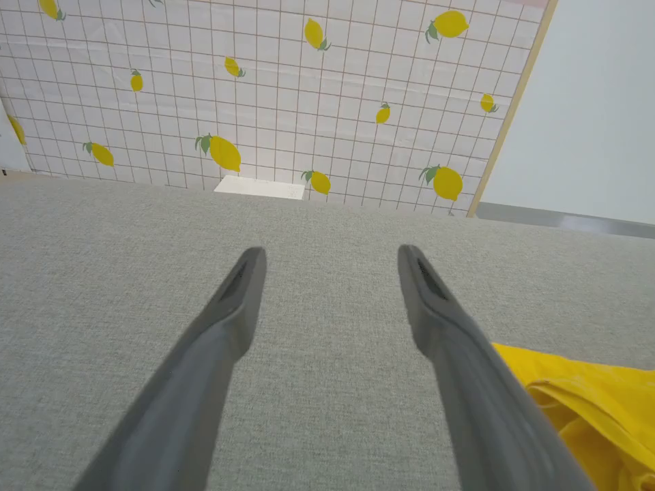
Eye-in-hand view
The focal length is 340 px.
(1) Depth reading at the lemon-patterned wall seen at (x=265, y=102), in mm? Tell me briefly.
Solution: It's 770 mm away.
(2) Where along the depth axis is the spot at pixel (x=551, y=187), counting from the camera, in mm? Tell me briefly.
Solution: Roughly 1053 mm from the viewpoint.
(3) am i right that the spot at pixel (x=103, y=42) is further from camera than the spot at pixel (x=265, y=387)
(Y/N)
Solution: Y
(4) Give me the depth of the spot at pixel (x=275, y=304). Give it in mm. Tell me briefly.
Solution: 238 mm or so.
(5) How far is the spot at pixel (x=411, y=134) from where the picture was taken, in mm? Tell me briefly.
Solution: The spot at pixel (x=411, y=134) sits about 802 mm away.
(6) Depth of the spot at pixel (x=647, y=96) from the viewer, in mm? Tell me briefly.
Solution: About 886 mm from the camera.
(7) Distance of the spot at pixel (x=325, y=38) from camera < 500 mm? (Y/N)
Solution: N
